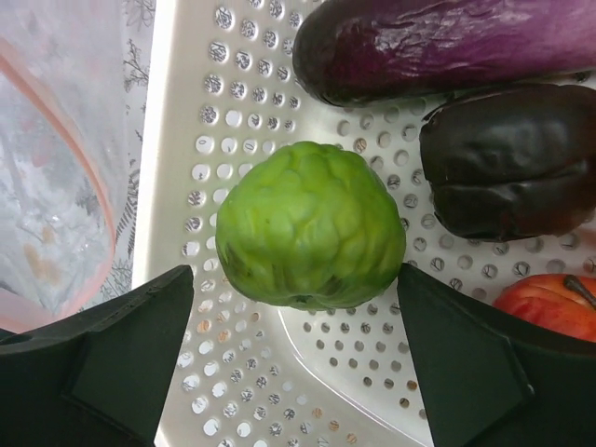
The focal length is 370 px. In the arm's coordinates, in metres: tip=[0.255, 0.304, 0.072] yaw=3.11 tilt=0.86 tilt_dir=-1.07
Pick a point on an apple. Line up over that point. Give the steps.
Apple: at (557, 302)
Spot straight below the gripper: (294, 274)
Error right in the image ≈ 0.089 m
Error up in the image ≈ 0.003 m
Image right, in the arm's axes = (cos(yaw), sin(yaw)) = (cos(3.11), sin(3.11)) = (-1.000, 0.032)
Image up, in the arm's axes = (-sin(yaw), cos(yaw)) = (-0.032, -1.000)
Move = error right × image right + error up × image up = 0.089 × (-1.000, 0.032) + 0.003 × (-0.032, -1.000) = (-0.089, 0.000) m
Goal = tip + move = (0.255, 0.304) + (-0.089, 0.000) = (0.166, 0.304) m
Length of the move = √((-0.089)² + 0.000²) = 0.089 m
Lined up before moving (within 0.02 m)? 0.089 ≥ 0.02, so no
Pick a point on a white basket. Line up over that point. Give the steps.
White basket: at (267, 376)
Spot straight below the gripper: (294, 274)
Error right in the image ≈ -0.039 m
Error up in the image ≈ -0.074 m
Image right, in the arm's axes = (cos(yaw), sin(yaw)) = (cos(3.11), sin(3.11)) = (-1.000, 0.032)
Image up, in the arm's axes = (-sin(yaw), cos(yaw)) = (-0.032, -1.000)
Move = error right × image right + error up × image up = -0.039 × (-1.000, 0.032) + (-0.074) × (-0.032, -1.000) = (0.041, 0.073) m
Goal = tip + move = (0.255, 0.304) + (0.041, 0.073) = (0.296, 0.377) m
Length of the move = √(0.041² + 0.073²) = 0.084 m
Lined up before moving (within 0.02 m)? 0.084 ≥ 0.02, so no
